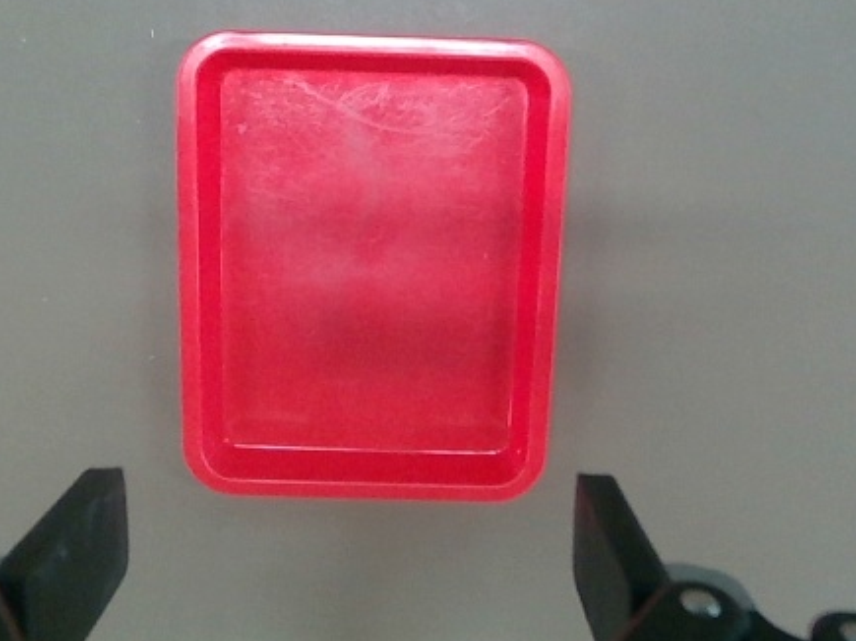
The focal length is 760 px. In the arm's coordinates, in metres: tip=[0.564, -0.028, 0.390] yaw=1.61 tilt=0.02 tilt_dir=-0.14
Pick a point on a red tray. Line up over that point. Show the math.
Red tray: pixel (370, 181)
Spot straight below the gripper: (390, 221)
Error right in the image ≈ -0.013 m
Error up in the image ≈ 0.030 m
Image right, in the arm's axes = (cos(yaw), sin(yaw)) = (cos(1.61), sin(1.61)) = (-0.039, 0.999)
Image up, in the arm's axes = (-sin(yaw), cos(yaw)) = (-0.999, -0.039)
Move = error right × image right + error up × image up = -0.013 × (-0.039, 0.999) + 0.030 × (-0.999, -0.039) = (-0.029, -0.014) m
New position = tip + move = (0.564, -0.028) + (-0.029, -0.014) = (0.535, -0.042) m
Length of the move = √((-0.029)² + (-0.014)²) = 0.032 m
Lined up before moving (within 0.02 m)? 0.032 ≥ 0.02, so no
